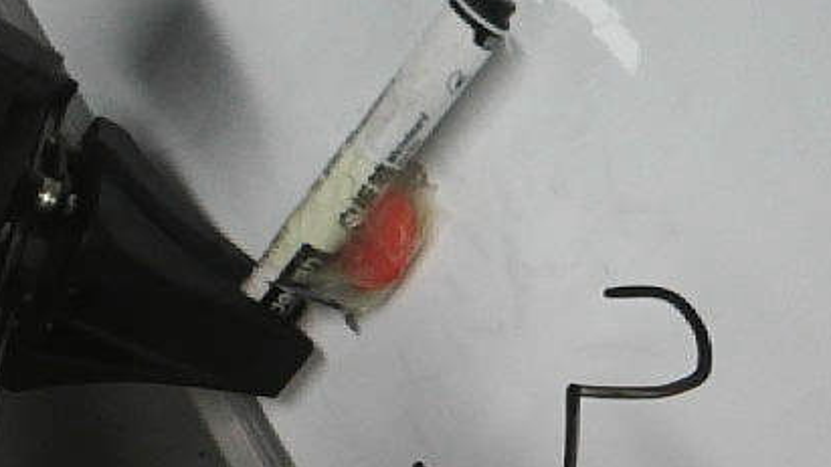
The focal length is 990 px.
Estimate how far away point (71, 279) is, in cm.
22.3
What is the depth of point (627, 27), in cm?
24.6
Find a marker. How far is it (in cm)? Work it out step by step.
Position in the image: (470, 27)
Edge pixels: (357, 128), (405, 164)
Size in pixels = sqrt((405 - 357)**2 + (164 - 128)**2) = 60 px
Actual size ~ 1.5 cm
Distance = focal length * actual size / size in pixels = 990 * 1.5 / 60 = 24.8 cm
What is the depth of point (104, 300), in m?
0.231
